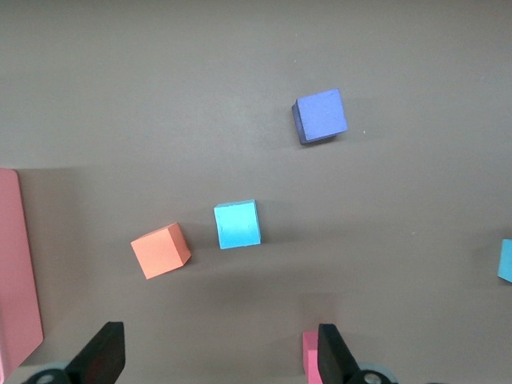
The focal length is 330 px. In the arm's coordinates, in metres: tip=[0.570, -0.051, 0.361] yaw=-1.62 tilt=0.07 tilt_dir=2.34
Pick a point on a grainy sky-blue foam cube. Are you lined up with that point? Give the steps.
Grainy sky-blue foam cube: at (237, 225)
Where the gripper would land: (246, 221)
Gap right in the image ≈ -0.013 m
Gap up in the image ≈ -0.005 m
Image right, in the arm's axes = (cos(yaw), sin(yaw)) = (cos(-1.62), sin(-1.62)) = (-0.049, -0.999)
Image up, in the arm's axes = (-sin(yaw), cos(yaw)) = (0.999, -0.049)
Move = gap right × image right + gap up × image up = -0.013 × (-0.049, -0.999) + (-0.005) × (0.999, -0.049) = (-0.004, 0.013) m
Goal = tip + move = (0.570, -0.051) + (-0.004, 0.013) = (0.566, -0.038) m
Length of the move = √((-0.004)² + 0.013²) = 0.014 m
Lined up (within 0.02 m)? 0.014 < 0.02, so yes
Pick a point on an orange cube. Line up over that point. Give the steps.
Orange cube: at (162, 252)
Where the gripper would land: (246, 221)
Gap right in the image ≈ -0.123 m
Gap up in the image ≈ -0.043 m
Image right, in the arm's axes = (cos(yaw), sin(yaw)) = (cos(-1.62), sin(-1.62)) = (-0.049, -0.999)
Image up, in the arm's axes = (-sin(yaw), cos(yaw)) = (0.999, -0.049)
Move = gap right × image right + gap up × image up = -0.123 × (-0.049, -0.999) + (-0.043) × (0.999, -0.049) = (-0.037, 0.125) m
Goal = tip + move = (0.570, -0.051) + (-0.037, 0.125) = (0.533, 0.074) m
Length of the move = √((-0.037)² + 0.125²) = 0.130 m
Lined up already (within 0.02 m)? 0.130 ≥ 0.02, so no
